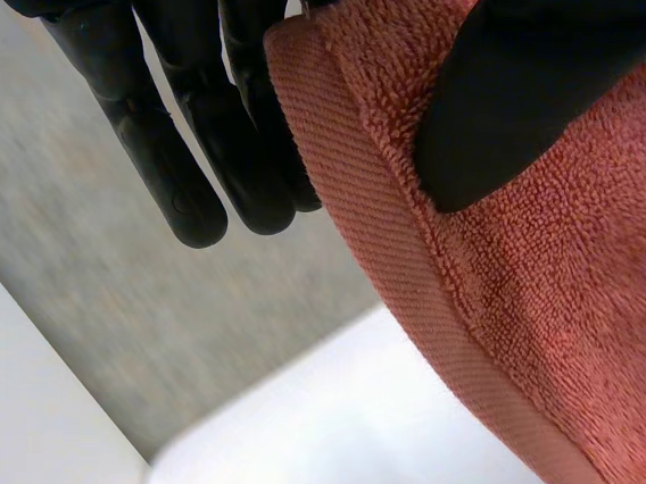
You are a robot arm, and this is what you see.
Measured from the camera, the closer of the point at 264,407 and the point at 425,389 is the point at 425,389.
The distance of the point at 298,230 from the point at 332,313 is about 14.4 cm.
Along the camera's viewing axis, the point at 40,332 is 61.1 cm out.
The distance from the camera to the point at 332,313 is 70.8 cm.
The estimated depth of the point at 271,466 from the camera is 49.3 cm.
